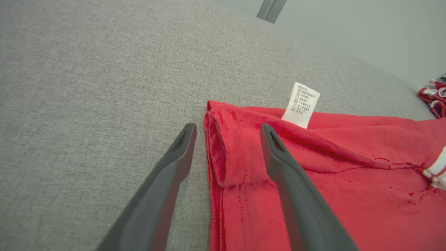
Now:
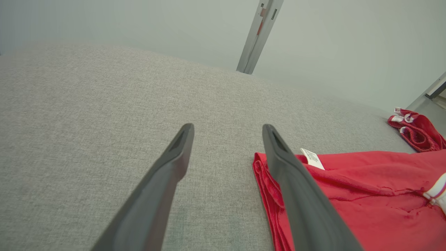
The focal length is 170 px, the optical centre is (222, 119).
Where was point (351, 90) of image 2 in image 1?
[375, 59]
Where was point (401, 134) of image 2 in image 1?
[432, 108]
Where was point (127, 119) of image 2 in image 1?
[140, 53]
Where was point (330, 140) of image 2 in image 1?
[369, 104]
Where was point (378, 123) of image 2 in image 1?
[409, 94]
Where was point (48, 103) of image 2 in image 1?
[40, 26]
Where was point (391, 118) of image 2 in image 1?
[423, 91]
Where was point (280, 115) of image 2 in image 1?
[316, 70]
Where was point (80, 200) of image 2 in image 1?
[87, 144]
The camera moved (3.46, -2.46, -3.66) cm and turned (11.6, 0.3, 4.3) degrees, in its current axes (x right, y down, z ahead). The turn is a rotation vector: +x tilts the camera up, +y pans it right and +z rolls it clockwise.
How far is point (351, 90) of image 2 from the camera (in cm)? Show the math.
Same point in image 1: (375, 59)
Lens distortion: too large to triangulate
Estimated depth ≈ 82.6 cm
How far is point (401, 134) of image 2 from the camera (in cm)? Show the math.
Same point in image 1: (432, 108)
Lens distortion: too large to triangulate
Estimated depth ≈ 40.6 cm
